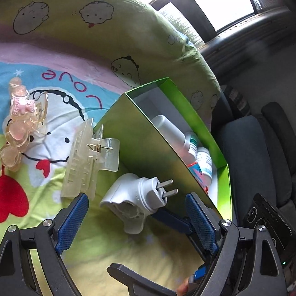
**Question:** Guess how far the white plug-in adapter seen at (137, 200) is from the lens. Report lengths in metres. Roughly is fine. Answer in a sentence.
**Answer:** The z-distance from the camera to the white plug-in adapter seen at (137, 200) is 0.12 metres.

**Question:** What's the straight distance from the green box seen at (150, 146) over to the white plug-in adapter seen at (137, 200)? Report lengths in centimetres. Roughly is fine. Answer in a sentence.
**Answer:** The estimated distance from the white plug-in adapter seen at (137, 200) to the green box seen at (150, 146) is 6 centimetres.

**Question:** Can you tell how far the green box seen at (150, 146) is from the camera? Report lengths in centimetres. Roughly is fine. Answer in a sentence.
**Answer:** Relative to the camera, the green box seen at (150, 146) sits at a depth of 15 centimetres.

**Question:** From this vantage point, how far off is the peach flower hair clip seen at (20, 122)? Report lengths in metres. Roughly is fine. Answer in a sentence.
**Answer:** The camera is separated from the peach flower hair clip seen at (20, 122) by 0.08 metres.

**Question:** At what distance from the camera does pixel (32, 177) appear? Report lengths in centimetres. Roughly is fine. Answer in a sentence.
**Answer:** The camera is separated from pixel (32, 177) by 9 centimetres.

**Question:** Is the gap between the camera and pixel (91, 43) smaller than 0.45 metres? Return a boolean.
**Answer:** true

